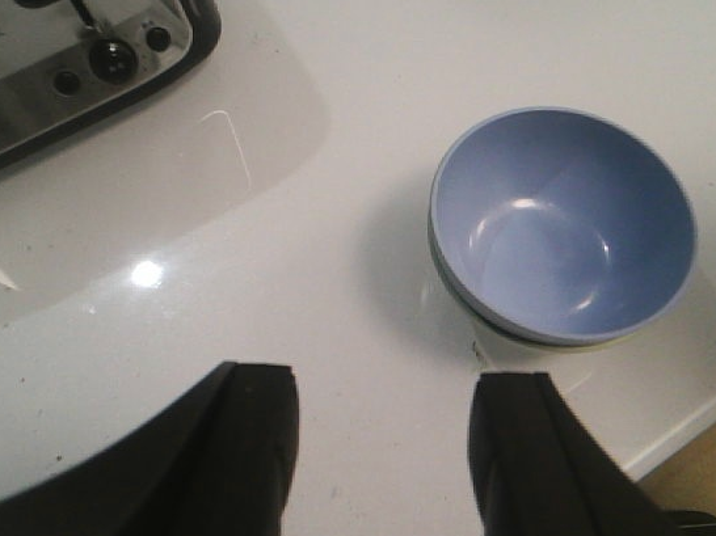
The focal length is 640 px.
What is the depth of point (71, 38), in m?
0.37
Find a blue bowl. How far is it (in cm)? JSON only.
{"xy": [563, 224], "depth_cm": 37.9}
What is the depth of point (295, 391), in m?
0.11
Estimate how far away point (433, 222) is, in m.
0.31
